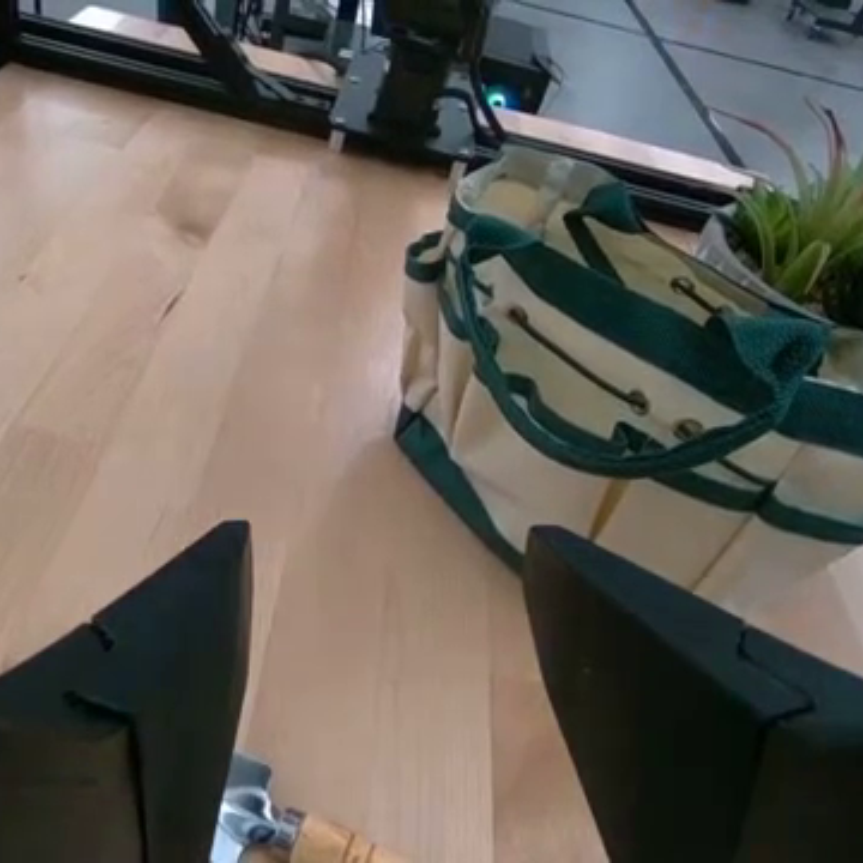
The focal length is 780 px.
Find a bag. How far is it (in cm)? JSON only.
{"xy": [641, 411], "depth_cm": 27.4}
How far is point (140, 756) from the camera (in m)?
0.06
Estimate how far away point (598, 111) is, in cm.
305.2
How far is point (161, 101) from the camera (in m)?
0.66
